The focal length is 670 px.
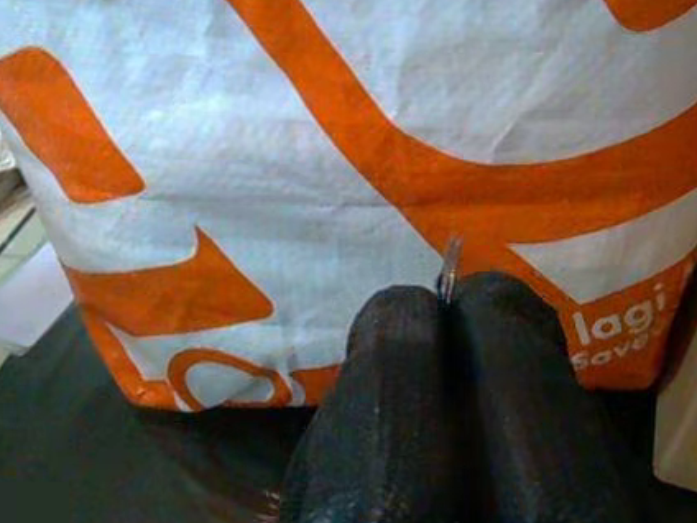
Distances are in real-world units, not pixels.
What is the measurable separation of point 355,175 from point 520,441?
0.154 m

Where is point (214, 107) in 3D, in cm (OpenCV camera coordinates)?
(-4.1, -4.7, 20.5)

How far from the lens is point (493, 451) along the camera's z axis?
6.3 centimetres

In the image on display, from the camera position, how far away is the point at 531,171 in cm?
20.0

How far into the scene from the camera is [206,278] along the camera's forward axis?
25.1 cm

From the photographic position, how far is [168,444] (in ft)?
1.065

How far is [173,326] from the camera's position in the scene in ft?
0.904

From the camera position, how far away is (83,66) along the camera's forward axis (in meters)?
0.212

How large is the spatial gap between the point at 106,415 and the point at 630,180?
0.888ft

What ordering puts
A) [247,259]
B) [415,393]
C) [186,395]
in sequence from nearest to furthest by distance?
[415,393], [247,259], [186,395]

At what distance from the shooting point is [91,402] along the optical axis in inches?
13.66

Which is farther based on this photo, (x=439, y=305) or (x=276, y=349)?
(x=276, y=349)

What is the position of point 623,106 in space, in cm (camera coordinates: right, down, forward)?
(7.8, -4.4, 18.4)

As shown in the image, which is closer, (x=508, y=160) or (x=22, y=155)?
(x=508, y=160)

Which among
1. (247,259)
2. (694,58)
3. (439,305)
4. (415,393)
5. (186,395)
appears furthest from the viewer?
(186,395)

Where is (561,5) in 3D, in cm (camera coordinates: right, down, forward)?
(5.4, -6.5, 16.5)

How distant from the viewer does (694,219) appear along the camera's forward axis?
0.716 ft

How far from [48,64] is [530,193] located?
161mm

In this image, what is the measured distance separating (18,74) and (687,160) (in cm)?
22.1

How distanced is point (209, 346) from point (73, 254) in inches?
2.65

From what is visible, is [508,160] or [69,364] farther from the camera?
[69,364]

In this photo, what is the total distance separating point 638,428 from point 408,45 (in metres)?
0.213

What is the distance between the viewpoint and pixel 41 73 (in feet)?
0.725
